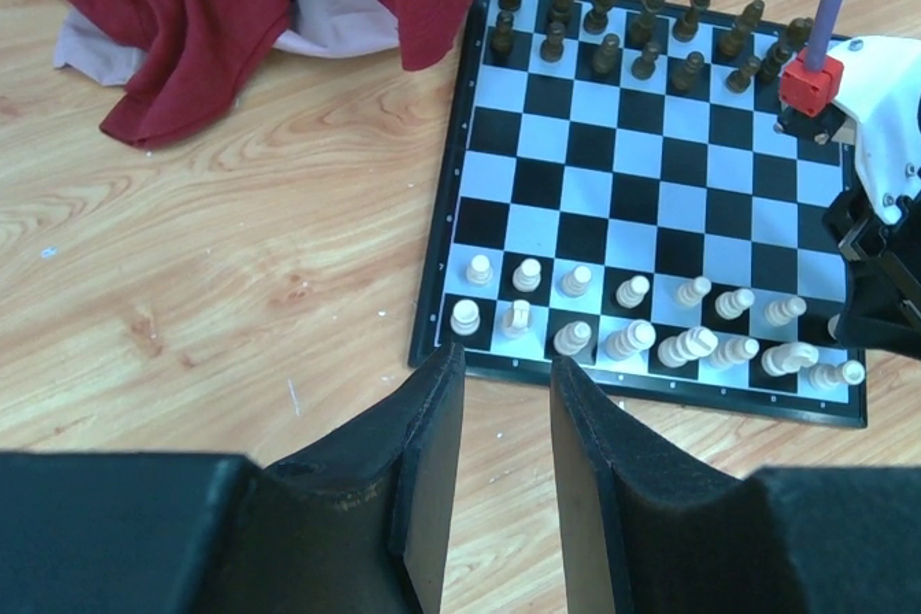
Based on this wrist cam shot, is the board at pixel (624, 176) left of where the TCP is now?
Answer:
No.
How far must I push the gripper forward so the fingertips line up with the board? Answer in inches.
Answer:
I'd say 8.8 inches.
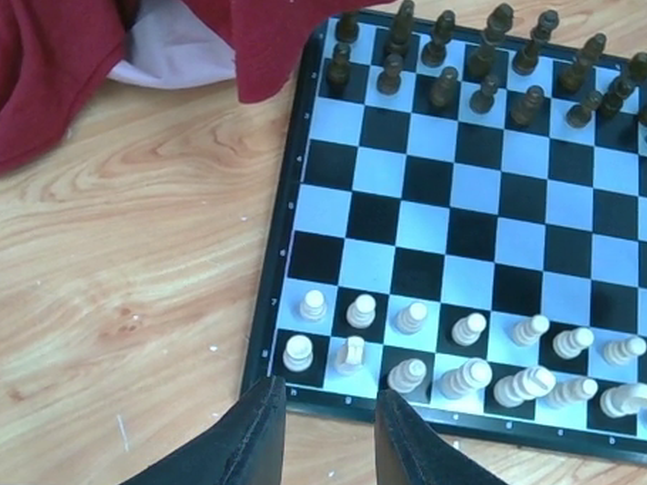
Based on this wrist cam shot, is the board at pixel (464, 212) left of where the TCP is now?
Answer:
No.
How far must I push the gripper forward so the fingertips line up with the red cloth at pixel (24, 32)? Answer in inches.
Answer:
I'd say 9.8 inches.
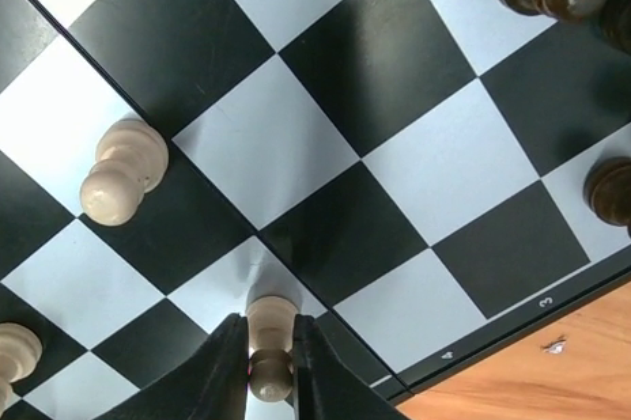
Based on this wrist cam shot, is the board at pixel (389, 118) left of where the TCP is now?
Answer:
No.
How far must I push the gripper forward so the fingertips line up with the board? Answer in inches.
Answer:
I'd say 1.1 inches.
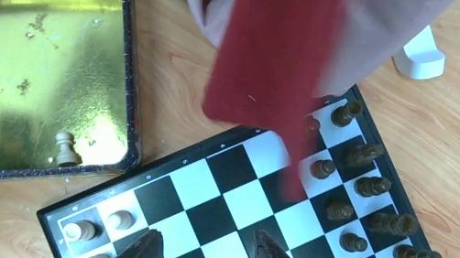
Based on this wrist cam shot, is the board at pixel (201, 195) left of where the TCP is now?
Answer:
Yes.
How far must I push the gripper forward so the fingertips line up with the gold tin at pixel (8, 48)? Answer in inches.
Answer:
I'd say 8.8 inches.
